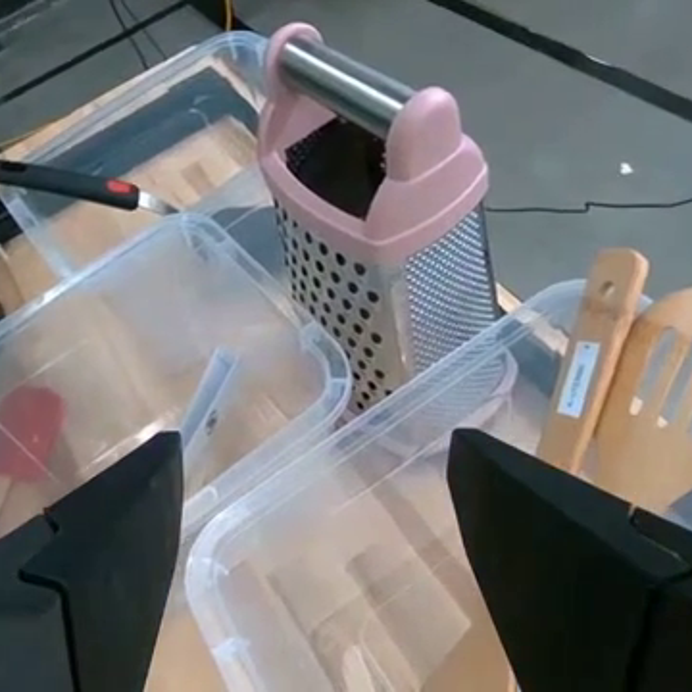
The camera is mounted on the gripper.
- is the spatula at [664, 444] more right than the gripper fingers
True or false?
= True.
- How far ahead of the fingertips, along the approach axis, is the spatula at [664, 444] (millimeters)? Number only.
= 134
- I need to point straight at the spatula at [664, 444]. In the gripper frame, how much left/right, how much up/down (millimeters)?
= 158 to the right, 76 down
